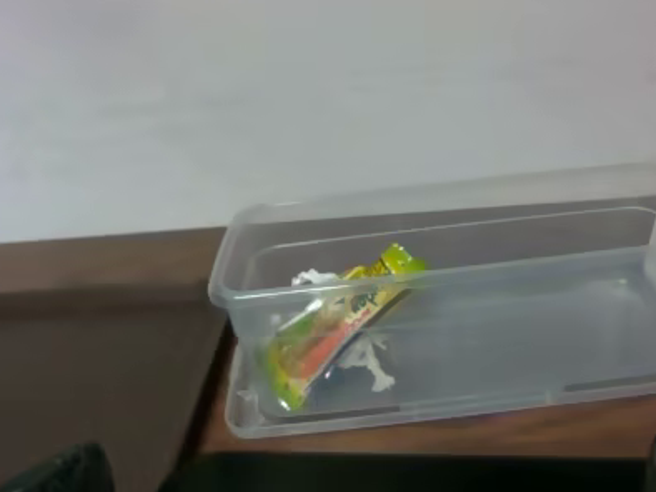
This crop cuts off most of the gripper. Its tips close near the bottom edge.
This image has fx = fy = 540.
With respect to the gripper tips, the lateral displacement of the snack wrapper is 34 mm left.
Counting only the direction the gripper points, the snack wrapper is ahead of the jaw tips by 219 mm.
